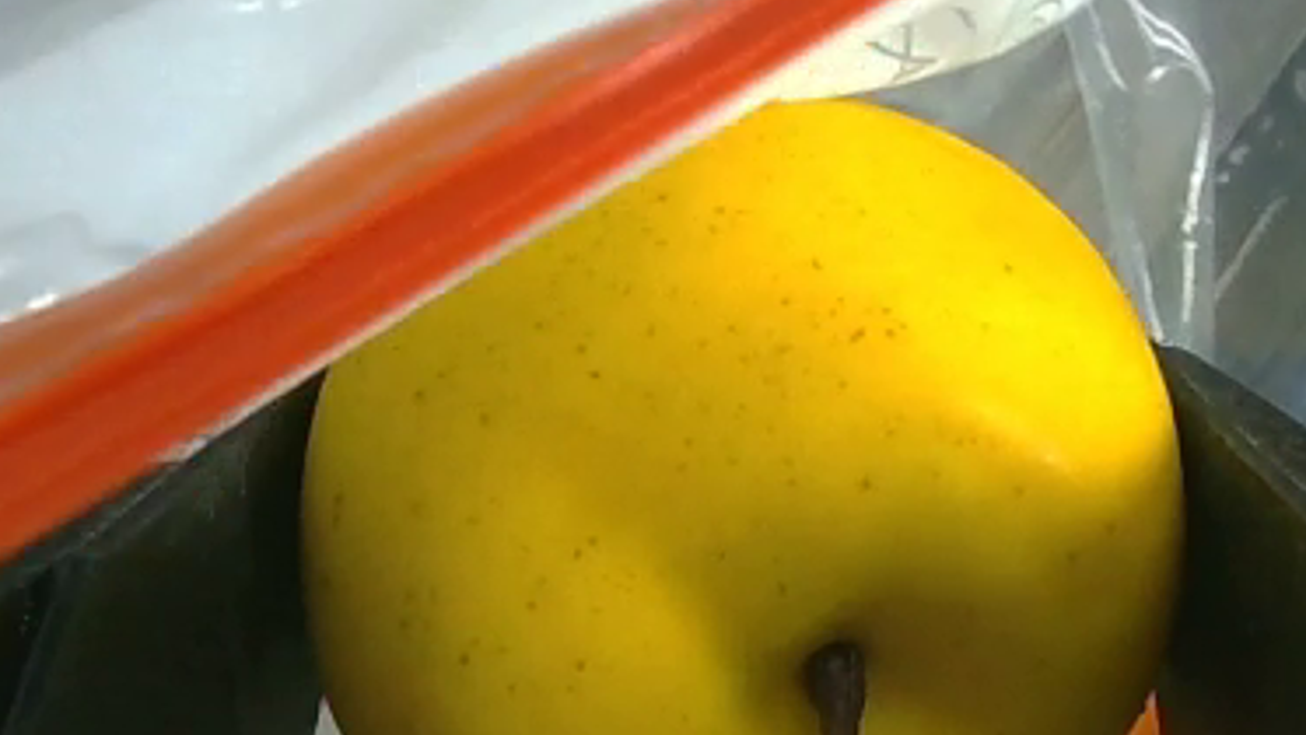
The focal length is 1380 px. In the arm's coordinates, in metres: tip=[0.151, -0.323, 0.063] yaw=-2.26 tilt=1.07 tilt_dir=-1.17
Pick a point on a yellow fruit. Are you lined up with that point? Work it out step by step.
Yellow fruit: at (817, 393)
Spot straight below the gripper: (497, 340)
Error right in the picture ≈ -0.027 m (as if seen from straight overhead; perspective puts the point's pixel right of the landing spot)
Error up in the picture ≈ 0.004 m
Picture right, in the arm's axes = (cos(yaw), sin(yaw)) = (cos(-2.26), sin(-2.26)) = (-0.636, -0.772)
Picture up, in the arm's axes = (-sin(yaw), cos(yaw)) = (0.772, -0.636)
Move = error right · picture right + error up · picture up = -0.027 · (-0.636, -0.772) + 0.004 · (0.772, -0.636) = (0.020, 0.018) m
Goal = tip + move = (0.151, -0.323) + (0.020, 0.018) = (0.171, -0.305) m
Distance to move = √(0.020² + 0.018²) = 0.027 m
Lined up (within 0.02 m)? 0.027 ≥ 0.02, so no
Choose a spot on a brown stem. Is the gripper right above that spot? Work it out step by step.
Brown stem: at (835, 680)
Spot straight below the gripper: (497, 340)
Error right in the picture ≈ -0.026 m (as if seen from straight overhead; perspective puts the point's pixel right of the landing spot)
Error up in the picture ≈ -0.017 m
Picture right, in the arm's axes = (cos(yaw), sin(yaw)) = (cos(-2.26), sin(-2.26)) = (-0.636, -0.772)
Picture up, in the arm's axes = (-sin(yaw), cos(yaw)) = (0.772, -0.636)
Move = error right · picture right + error up · picture up = -0.026 · (-0.636, -0.772) + (-0.017) · (0.772, -0.636) = (0.003, 0.031) m
Goal = tip + move = (0.151, -0.323) + (0.003, 0.031) = (0.154, -0.292) m
Distance to move = √(0.003² + 0.031²) = 0.031 m
Lined up (within 0.02 m)? 0.031 ≥ 0.02, so no
